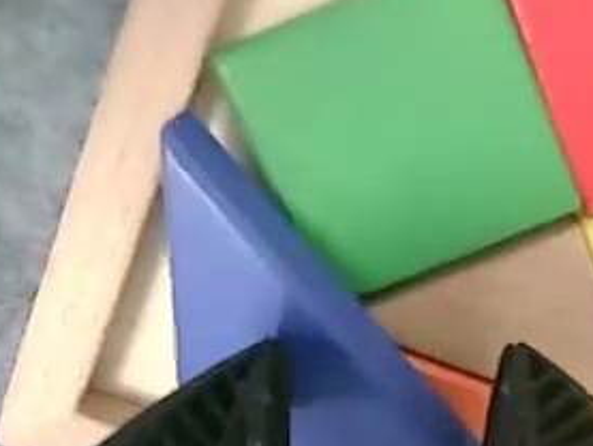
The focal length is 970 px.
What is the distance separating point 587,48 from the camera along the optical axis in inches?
4.55

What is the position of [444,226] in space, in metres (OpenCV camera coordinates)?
(0.019, 0.000, 0.124)

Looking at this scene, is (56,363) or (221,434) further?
(56,363)

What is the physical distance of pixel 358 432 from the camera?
0.125 m

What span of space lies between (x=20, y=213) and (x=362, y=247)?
0.153ft

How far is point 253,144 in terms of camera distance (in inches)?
4.87

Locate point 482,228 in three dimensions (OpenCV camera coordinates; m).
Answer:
(0.024, 0.001, 0.124)

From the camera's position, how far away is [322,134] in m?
0.122

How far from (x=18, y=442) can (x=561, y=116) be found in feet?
0.281

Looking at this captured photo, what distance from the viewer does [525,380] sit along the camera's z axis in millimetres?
113

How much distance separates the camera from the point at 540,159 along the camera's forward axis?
121mm

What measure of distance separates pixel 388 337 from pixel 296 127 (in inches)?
1.14

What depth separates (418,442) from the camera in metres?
0.122

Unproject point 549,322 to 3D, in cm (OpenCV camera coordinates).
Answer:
(3.4, 1.3, 12.9)

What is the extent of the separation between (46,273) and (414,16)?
59 mm

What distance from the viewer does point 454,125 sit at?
12.1cm

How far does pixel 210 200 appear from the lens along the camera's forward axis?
0.119 m

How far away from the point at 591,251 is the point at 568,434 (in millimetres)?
29

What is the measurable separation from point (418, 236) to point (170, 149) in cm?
3.4

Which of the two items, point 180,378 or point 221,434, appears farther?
point 180,378
